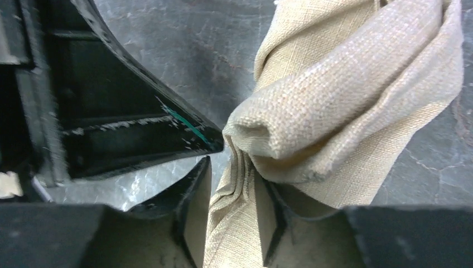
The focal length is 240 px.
How far across, left or right, is the cloth at <358, 61> from the jaws in centimeters? A rough figure will do. Leave out the unit. Use signs: + is right.

+5

What is the depth value of the cloth at <358, 61> in centimeters? A rough figure will do. Leave out the unit.

9

